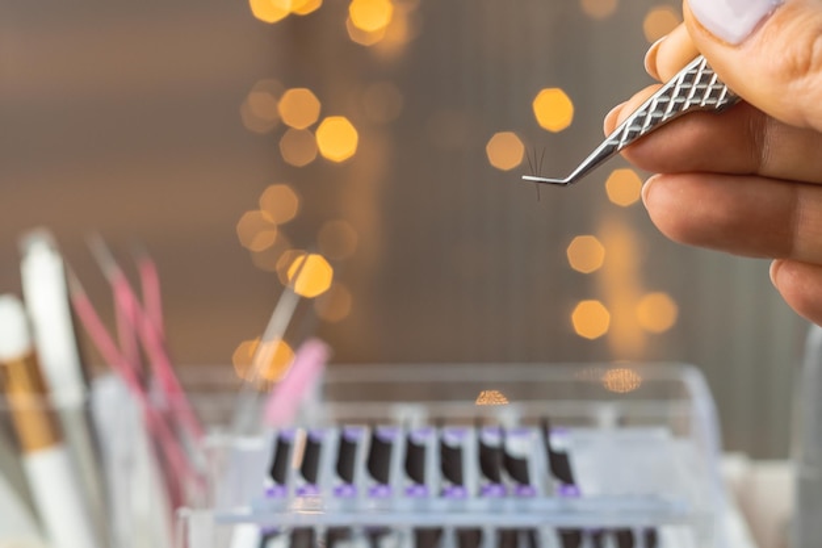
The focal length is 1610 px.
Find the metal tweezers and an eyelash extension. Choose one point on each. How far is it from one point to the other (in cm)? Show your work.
Metal tweezers: pixel (657, 113), depth ≈ 29.8 cm
Eyelash extension: pixel (535, 166), depth ≈ 31.3 cm
Difference in the image plane ≈ 2.3 cm
Depth difference = 31.3 − 29.8 = 1.5 cm
Straight-line distance = √(difference in the image plane² + depth difference²) = √(2.3² + 1.5²) = 2.7 cm
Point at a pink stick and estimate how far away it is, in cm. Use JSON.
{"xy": [296, 383], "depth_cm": 57.8}
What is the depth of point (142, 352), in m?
0.557
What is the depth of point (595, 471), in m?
0.480
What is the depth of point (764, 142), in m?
0.344
